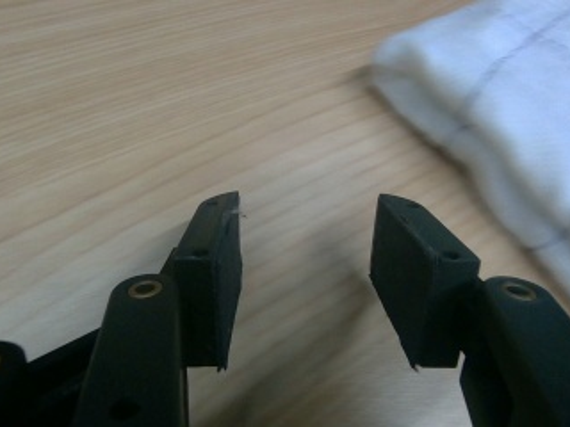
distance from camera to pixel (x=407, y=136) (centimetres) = 14.4
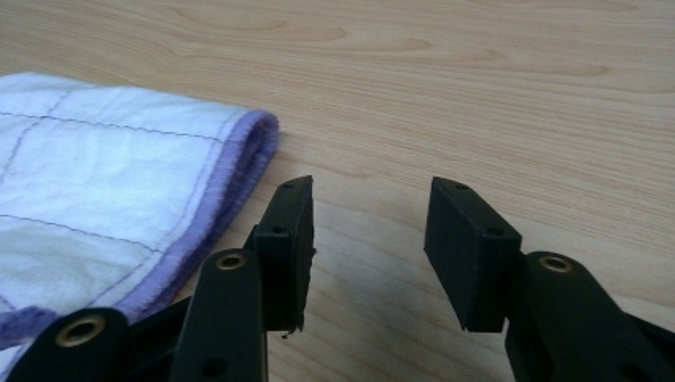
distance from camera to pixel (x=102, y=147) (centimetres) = 13.4
